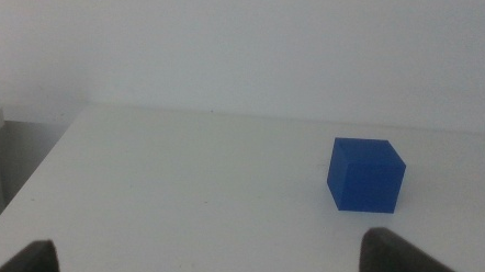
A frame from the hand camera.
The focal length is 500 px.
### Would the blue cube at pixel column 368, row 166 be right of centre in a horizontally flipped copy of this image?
no

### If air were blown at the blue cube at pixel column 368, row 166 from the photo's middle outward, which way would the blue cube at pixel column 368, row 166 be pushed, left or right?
right

